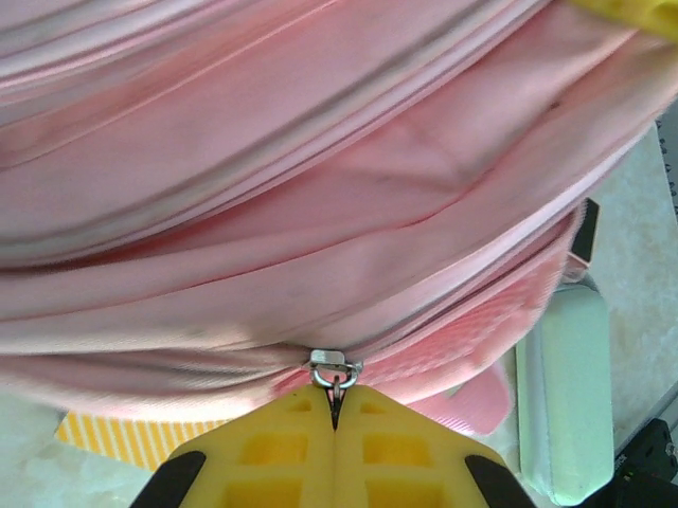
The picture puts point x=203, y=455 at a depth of 2.5 inches.
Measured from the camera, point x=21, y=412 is 8.0 inches away.
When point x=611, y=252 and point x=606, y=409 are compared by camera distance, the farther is point x=611, y=252.
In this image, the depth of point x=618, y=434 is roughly 17.1 inches.
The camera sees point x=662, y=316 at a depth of 18.8 inches.
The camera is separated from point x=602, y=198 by 16.8 inches.
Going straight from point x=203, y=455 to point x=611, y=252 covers 19.2 inches.
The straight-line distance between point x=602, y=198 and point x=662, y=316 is 6.8 inches.
